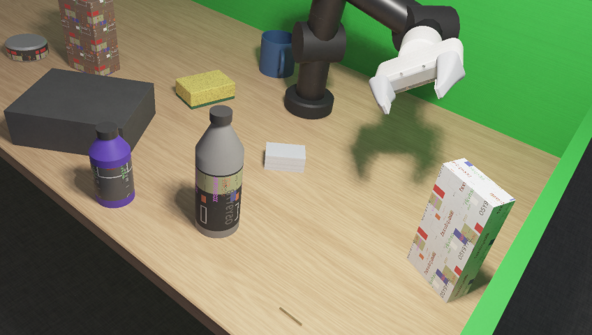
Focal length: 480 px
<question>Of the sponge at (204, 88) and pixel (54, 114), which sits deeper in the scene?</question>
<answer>sponge at (204, 88)</answer>
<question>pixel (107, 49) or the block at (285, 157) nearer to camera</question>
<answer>block at (285, 157)</answer>
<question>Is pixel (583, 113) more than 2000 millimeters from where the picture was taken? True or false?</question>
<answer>false</answer>
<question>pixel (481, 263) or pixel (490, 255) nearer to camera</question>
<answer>pixel (481, 263)</answer>
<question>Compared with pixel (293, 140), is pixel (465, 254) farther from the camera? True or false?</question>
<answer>false</answer>
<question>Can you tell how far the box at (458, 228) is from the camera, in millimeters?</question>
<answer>626</answer>
